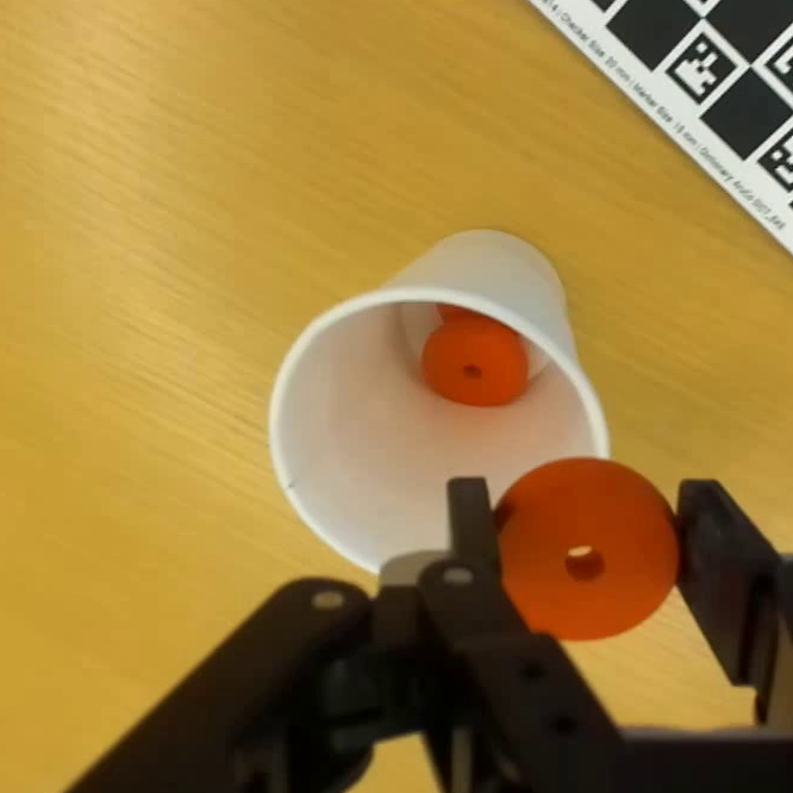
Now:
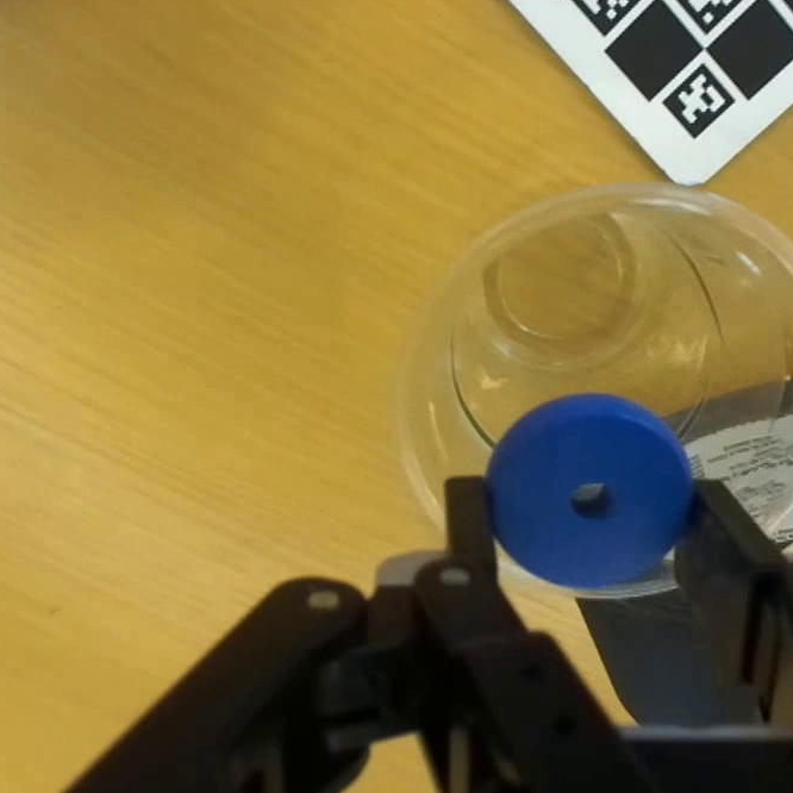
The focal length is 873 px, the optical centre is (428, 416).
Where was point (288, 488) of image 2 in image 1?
[691, 719]
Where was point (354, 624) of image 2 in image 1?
on the gripper
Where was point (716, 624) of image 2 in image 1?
on the gripper
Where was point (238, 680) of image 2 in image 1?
on the gripper
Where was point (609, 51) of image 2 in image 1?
out of view
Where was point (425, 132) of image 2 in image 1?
out of view
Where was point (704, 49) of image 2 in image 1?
out of view
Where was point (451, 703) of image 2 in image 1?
on the gripper
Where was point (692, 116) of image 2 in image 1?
out of view
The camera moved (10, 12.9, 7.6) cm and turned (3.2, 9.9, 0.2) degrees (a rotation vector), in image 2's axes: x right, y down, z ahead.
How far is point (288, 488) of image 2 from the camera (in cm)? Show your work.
Match in image 1: (691, 719)
Lens distortion: small
With the camera's turn undone = (691, 719) rotated by (-3.2, -9.9, -0.2) degrees = (538, 762)
Parallax in y = 762 - 488 = 274 px
Pixels from centre = 762 - 416 = 346 px
Depth = (focal length × move down - pixels from centre × move ahead) / parallax = (873 × 12.9 - 346 × 7.6) / 274 = (11261.7 - 2629.6) / 274 = 8632.1 / 274 = 31.5 cm
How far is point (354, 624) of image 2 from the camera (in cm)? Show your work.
Match in image 1: it moves with the camera, so can't triangulate
Estimated depth ≈ 11.5 cm
